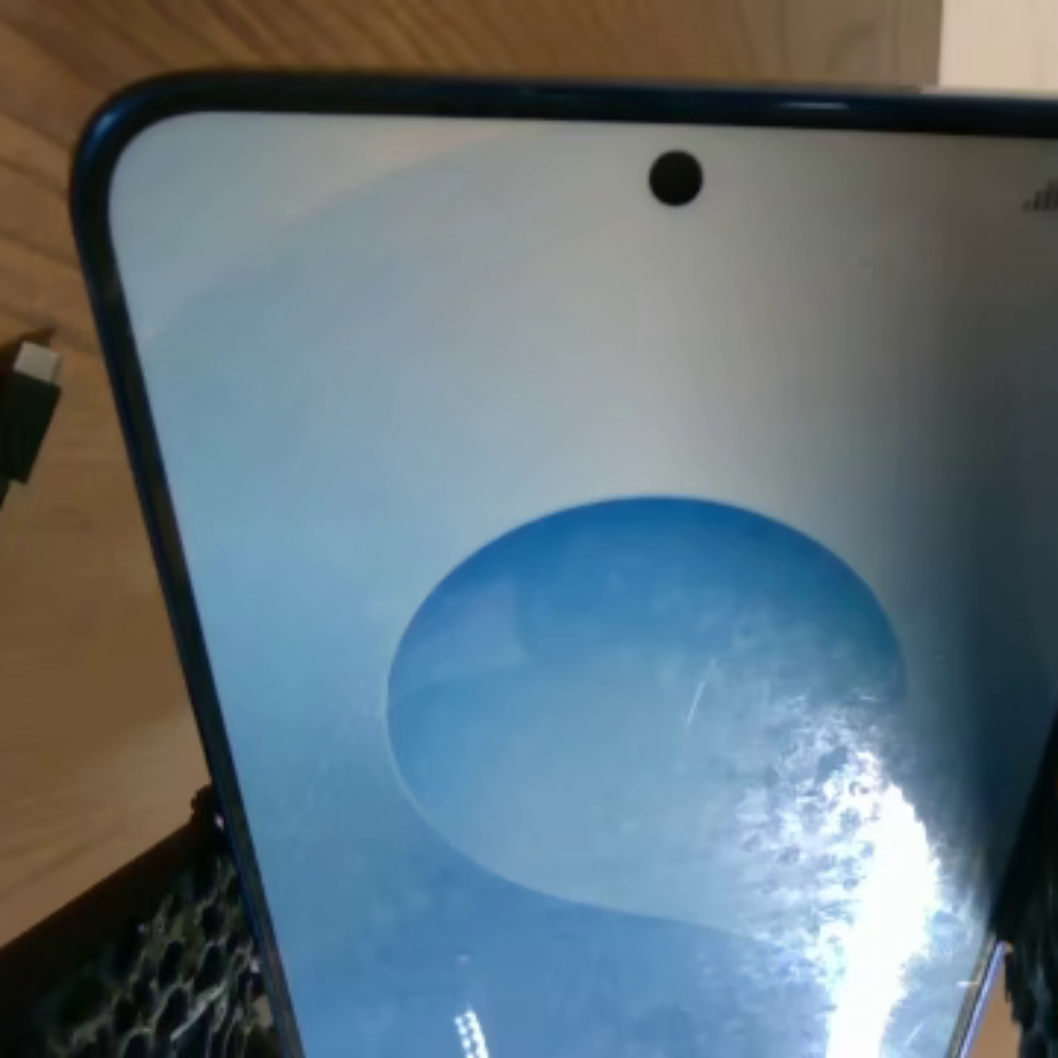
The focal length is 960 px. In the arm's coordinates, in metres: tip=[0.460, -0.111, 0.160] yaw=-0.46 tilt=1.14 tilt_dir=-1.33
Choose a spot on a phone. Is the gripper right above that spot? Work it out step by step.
Phone: at (653, 386)
Going straight down, the gripper lands at: (636, 867)
Offset right in the image ≈ 0.027 m
Offset up in the image ≈ 0.041 m
Image right, in the arm's axes = (cos(yaw), sin(yaw)) = (cos(-0.46), sin(-0.46)) = (0.896, -0.444)
Image up, in the arm's axes = (-sin(yaw), cos(yaw)) = (0.444, 0.896)
Move = offset right × image right + offset up × image up = 0.027 × (0.896, -0.444) + 0.041 × (0.444, 0.896) = (0.042, 0.025) m
Target = tip + move = (0.460, -0.111) + (0.042, 0.025) = (0.502, -0.086) m
Distance to move = √(0.042² + 0.025²) = 0.049 m
Lined up (within 0.02 m)? 0.049 ≥ 0.02, so no
